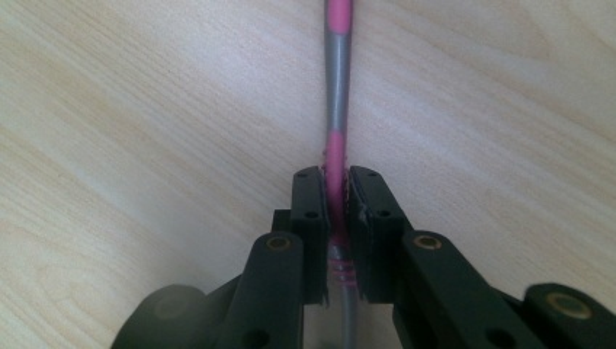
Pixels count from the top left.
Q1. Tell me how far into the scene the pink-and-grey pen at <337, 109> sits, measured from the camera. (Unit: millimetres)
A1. About 108 mm.

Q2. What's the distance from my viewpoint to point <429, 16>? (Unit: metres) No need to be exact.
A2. About 0.11 m.

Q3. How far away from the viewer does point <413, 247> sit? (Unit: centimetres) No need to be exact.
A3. About 7 cm.

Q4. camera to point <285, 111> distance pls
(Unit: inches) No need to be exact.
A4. About 5 in.

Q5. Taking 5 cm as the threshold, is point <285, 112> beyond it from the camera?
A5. Yes.

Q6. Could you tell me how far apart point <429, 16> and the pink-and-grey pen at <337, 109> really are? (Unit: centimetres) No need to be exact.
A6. About 5 cm.

